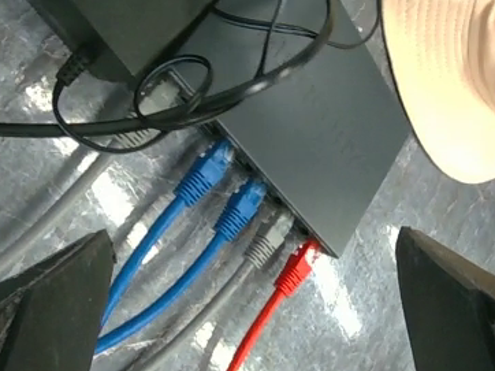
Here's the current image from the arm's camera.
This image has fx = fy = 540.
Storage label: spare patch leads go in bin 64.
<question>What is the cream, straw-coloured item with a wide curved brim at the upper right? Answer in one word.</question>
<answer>Hat</answer>
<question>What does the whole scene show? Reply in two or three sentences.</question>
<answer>A flat dark box with blue, grey and red network cables plugged into one side lies on a mottled grey surface. Another dark box and some loose black leads are at the upper left, and a pale curved item is partly in view at the upper right. Two dark gripper jaws show at the lower left and right edges.</answer>
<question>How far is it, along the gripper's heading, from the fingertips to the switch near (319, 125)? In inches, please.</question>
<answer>4.7 inches.</answer>
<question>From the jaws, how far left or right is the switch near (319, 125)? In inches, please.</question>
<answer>Right: 1.3 inches.</answer>
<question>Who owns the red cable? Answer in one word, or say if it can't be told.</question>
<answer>Unknown</answer>
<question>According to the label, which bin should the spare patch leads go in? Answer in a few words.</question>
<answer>Bin 64</answer>
